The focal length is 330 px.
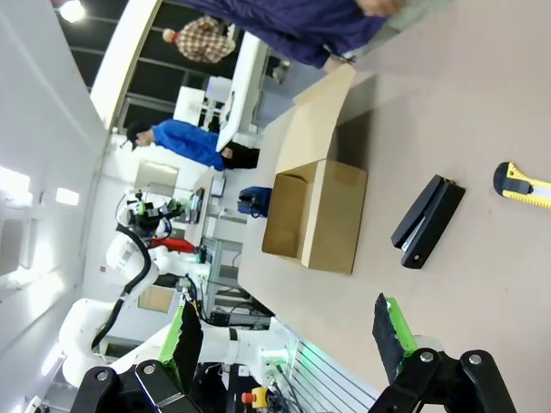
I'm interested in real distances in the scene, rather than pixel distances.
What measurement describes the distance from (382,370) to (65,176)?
14.830ft

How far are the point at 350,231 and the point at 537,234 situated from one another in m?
0.32

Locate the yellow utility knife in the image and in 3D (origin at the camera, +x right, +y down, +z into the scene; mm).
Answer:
(534, 189), at (255, -18, 255)

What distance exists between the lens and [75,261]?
4893 mm

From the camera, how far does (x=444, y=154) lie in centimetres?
39.3

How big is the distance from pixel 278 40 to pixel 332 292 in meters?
0.59

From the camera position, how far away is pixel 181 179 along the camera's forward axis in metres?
6.26

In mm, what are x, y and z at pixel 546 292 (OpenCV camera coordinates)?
(251, 79, 225)

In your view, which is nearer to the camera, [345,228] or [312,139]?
[345,228]

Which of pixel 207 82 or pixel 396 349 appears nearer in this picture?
pixel 396 349

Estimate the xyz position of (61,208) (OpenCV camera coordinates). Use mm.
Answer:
(-2897, 16, 3818)

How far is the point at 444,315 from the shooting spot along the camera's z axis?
34.0 cm

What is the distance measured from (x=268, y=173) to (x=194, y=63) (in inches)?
239.11

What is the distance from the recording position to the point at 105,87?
5.49 meters

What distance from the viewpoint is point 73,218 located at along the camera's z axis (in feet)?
14.66

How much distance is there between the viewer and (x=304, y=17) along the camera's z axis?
0.60 metres

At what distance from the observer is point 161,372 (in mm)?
98
